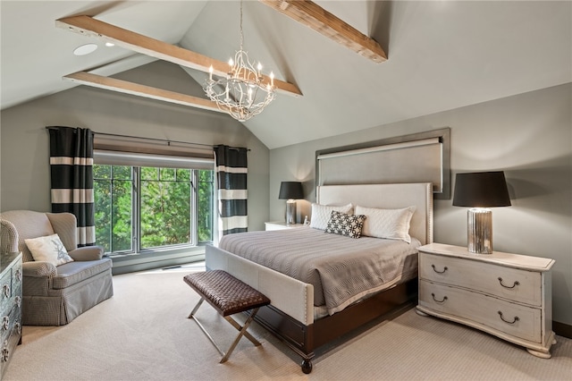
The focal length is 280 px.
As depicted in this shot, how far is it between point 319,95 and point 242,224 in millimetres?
2841

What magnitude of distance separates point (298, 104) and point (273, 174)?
6.21ft

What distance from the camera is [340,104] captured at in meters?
3.89

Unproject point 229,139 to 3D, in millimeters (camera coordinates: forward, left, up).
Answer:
(5383, 1108, 1003)

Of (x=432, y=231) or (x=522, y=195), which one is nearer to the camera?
(x=522, y=195)

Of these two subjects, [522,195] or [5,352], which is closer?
[5,352]

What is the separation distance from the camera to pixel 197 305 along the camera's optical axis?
2.73m

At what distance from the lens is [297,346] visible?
6.72 feet

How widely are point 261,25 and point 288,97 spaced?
3.74ft

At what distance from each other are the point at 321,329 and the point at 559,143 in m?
2.65

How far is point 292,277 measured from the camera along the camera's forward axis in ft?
7.27

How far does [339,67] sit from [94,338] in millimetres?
3760

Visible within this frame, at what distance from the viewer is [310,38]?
10.5ft

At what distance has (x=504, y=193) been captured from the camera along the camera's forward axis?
243 centimetres

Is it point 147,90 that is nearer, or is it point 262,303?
point 262,303

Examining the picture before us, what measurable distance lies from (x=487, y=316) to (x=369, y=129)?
8.65 feet

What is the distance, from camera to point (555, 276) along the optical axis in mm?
2510

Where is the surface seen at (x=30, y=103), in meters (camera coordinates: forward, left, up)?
(3.63, 3.36, 1.15)

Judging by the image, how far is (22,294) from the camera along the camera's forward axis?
2.64 meters

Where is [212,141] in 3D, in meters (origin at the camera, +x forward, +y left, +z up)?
(5.16, 1.38, 0.91)

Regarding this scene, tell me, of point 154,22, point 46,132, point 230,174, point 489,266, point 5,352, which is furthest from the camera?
point 230,174

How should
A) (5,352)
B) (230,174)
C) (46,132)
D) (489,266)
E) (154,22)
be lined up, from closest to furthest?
(5,352) → (489,266) → (154,22) → (46,132) → (230,174)

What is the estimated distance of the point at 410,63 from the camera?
9.55ft
